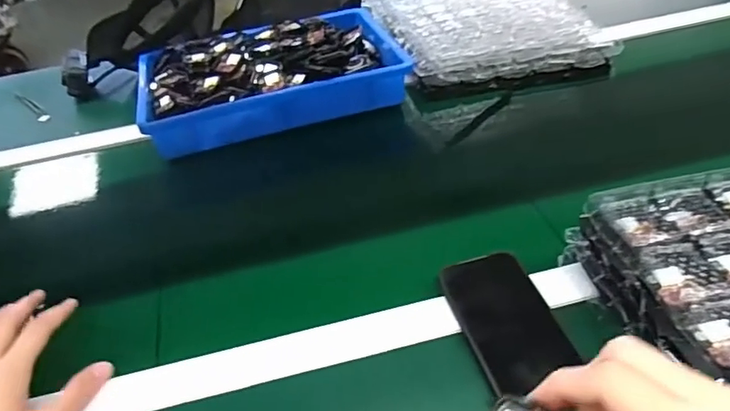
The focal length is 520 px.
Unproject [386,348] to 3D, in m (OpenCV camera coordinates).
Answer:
(0.017, 0.121, 0.435)

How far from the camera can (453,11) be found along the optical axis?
80.2 centimetres

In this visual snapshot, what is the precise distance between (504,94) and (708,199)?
0.367 meters

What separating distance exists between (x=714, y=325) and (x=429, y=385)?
212mm

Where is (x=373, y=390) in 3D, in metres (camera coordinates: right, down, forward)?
(0.007, 0.156, 0.433)

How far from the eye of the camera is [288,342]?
437mm

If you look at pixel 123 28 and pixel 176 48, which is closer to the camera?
pixel 176 48

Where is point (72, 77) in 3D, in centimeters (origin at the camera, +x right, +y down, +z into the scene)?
(-47.1, -20.5, 81.8)

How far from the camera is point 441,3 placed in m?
0.814

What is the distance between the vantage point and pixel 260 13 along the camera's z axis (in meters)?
0.889

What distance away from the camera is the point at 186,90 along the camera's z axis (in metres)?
0.695

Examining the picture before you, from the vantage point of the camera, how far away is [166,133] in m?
0.653

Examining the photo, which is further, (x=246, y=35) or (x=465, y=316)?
(x=246, y=35)

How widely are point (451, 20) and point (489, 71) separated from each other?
0.097 meters

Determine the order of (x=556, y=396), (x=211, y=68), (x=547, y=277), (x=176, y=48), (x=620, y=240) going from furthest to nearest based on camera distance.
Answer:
(x=176, y=48) → (x=211, y=68) → (x=547, y=277) → (x=620, y=240) → (x=556, y=396)

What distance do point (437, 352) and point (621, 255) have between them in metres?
0.164

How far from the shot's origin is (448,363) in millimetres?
440

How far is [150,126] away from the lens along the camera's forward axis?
0.649m

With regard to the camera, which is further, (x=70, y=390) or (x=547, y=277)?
(x=547, y=277)

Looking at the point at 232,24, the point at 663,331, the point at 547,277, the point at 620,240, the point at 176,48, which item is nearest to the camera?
the point at 663,331

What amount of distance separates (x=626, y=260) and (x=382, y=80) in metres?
0.426

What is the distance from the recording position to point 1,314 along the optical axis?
434 mm

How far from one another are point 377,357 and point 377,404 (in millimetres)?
40
